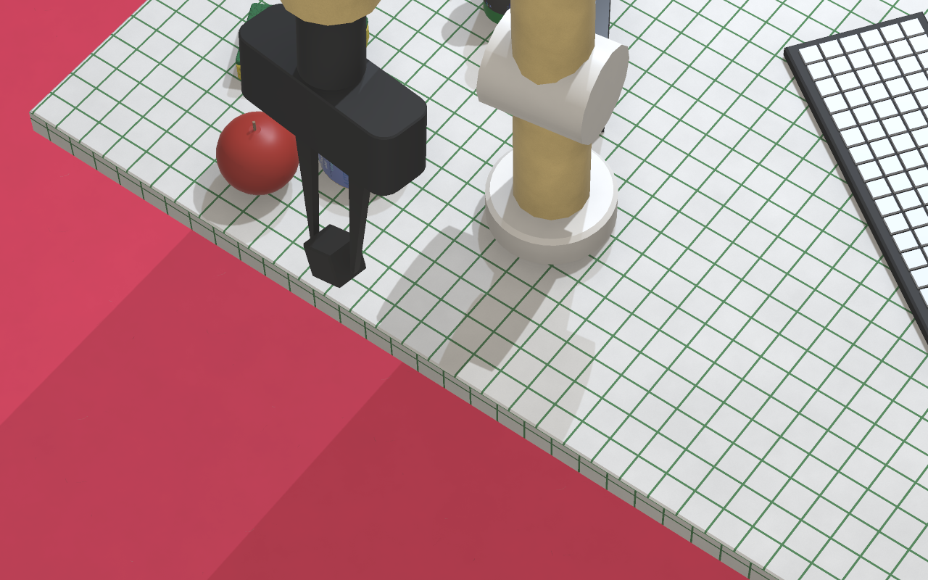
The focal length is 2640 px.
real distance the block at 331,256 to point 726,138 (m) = 0.61
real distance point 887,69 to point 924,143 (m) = 0.08
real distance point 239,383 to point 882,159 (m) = 1.16
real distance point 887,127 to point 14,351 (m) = 1.34
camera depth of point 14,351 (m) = 3.21
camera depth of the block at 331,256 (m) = 1.75
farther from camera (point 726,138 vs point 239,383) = point 239,383
